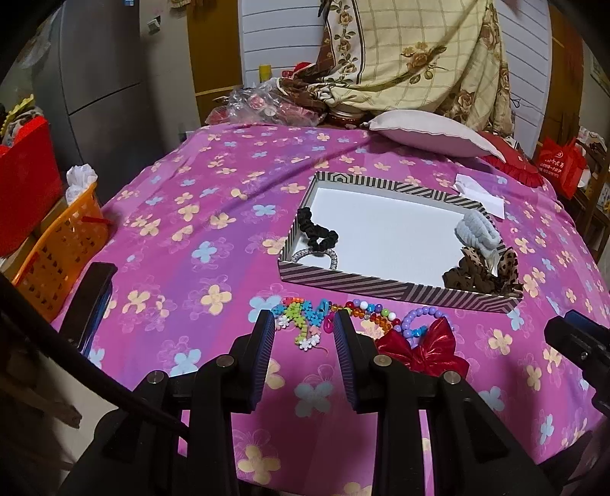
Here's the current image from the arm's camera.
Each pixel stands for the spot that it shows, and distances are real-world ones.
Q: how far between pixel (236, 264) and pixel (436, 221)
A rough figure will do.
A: 33 centimeters.
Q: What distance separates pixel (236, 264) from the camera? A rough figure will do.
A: 31 centimeters.
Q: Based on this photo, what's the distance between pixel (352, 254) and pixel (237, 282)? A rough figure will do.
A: 16 centimeters.
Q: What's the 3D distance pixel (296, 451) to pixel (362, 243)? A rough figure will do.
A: 27 centimeters.
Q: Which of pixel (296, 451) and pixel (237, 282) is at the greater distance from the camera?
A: Pixel (237, 282).
